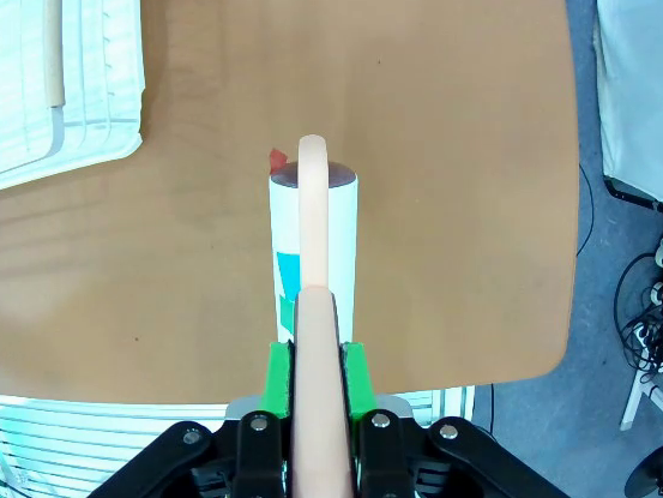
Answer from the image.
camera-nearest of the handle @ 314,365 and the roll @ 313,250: the handle
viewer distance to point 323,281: 7.0 inches
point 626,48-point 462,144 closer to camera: point 462,144
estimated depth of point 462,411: 21.8 inches
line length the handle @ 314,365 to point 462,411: 19.4 inches
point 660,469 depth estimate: 54.5 inches
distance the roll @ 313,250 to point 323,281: 0.5 inches
